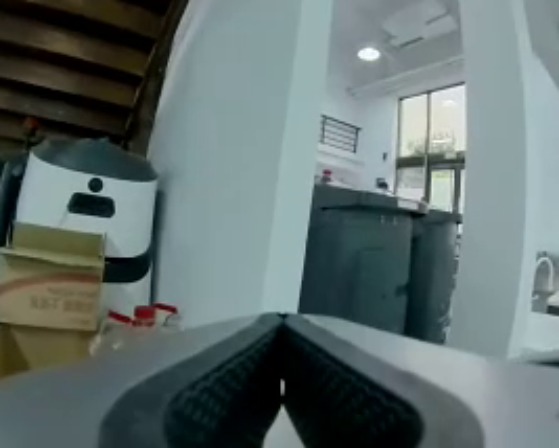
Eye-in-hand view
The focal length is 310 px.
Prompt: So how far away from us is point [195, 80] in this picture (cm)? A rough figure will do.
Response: Its depth is about 131 centimetres.

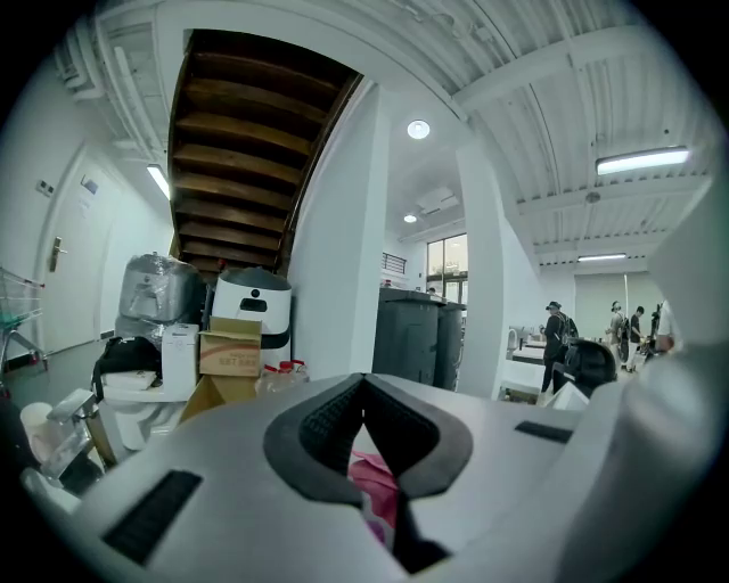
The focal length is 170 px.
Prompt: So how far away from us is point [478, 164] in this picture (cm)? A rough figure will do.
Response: Its depth is about 100 centimetres.

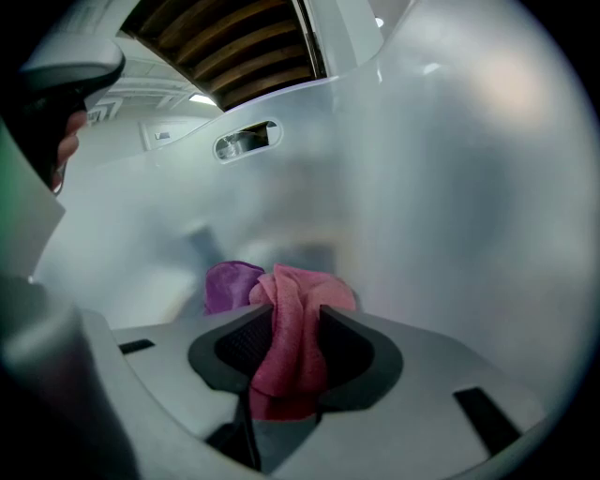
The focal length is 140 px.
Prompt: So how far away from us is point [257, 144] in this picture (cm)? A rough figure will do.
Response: Its depth is about 128 centimetres.

